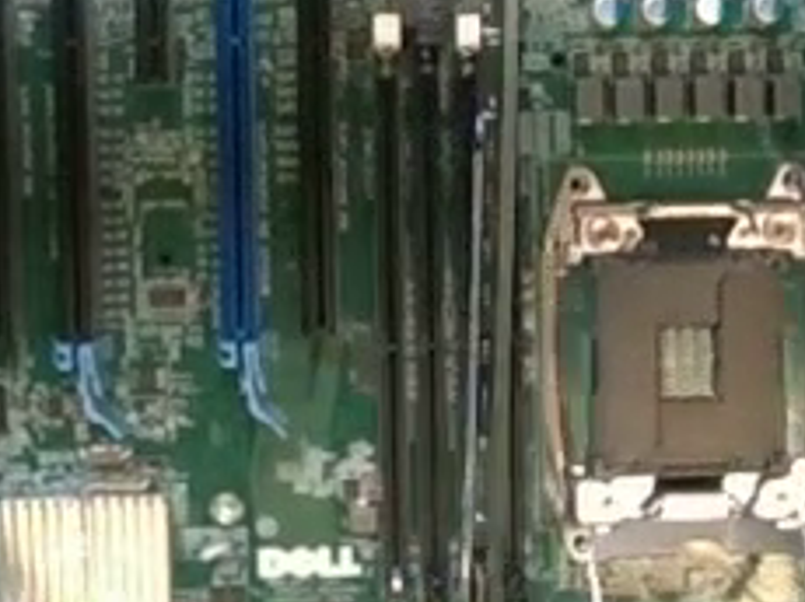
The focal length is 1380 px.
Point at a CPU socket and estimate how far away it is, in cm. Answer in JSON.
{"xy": [684, 320], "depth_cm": 36.1}
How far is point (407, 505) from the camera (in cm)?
35.8
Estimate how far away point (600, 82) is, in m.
0.355
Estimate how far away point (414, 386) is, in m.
0.360
